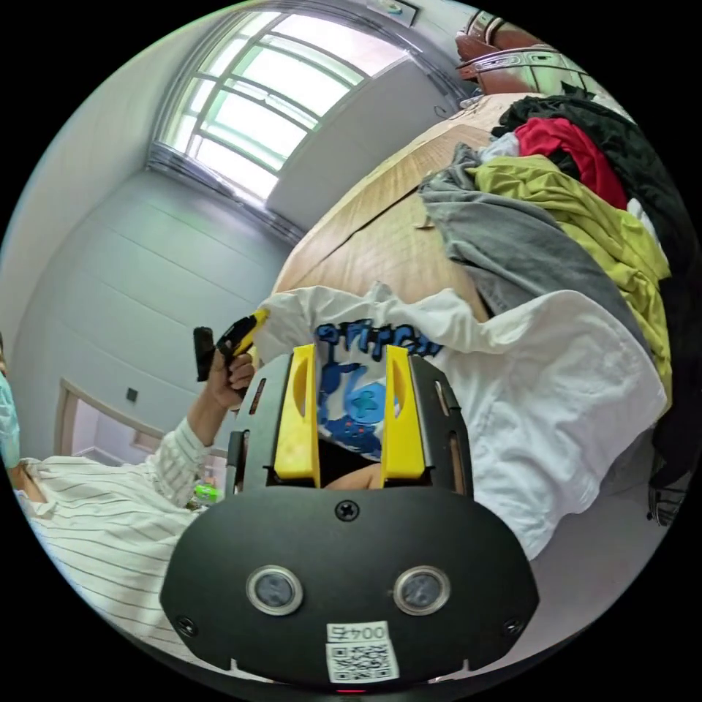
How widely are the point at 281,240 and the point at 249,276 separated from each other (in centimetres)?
77.9

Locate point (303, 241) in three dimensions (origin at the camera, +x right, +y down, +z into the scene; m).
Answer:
(-0.463, -1.056, 1.710)

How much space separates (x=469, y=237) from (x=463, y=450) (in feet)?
1.03

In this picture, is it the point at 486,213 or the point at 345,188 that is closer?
the point at 486,213

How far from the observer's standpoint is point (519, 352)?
0.19 metres

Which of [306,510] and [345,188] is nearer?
[306,510]

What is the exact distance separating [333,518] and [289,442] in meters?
0.03

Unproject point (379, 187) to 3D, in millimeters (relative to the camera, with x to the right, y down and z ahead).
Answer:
(143, -874, 853)

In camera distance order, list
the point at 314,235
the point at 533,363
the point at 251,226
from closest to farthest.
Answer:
the point at 533,363 < the point at 314,235 < the point at 251,226

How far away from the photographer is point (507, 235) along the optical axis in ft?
0.59

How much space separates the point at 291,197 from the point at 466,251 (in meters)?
2.58

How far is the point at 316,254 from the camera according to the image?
1084mm

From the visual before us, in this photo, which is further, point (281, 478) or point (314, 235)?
point (314, 235)

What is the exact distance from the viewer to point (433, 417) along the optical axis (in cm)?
7.5

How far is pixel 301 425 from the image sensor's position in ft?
0.24

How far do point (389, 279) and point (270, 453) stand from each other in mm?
486

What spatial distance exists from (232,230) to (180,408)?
2.11m

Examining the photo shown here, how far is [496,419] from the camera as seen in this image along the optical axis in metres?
0.20

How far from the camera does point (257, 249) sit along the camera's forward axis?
87.56 inches

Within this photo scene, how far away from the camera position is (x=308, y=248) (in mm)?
1361

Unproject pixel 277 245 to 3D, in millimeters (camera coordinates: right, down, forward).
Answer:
(-1018, -1481, 2432)

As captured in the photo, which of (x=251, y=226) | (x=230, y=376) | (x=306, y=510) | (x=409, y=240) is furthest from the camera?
(x=251, y=226)

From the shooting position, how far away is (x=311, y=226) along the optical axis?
2.28 metres
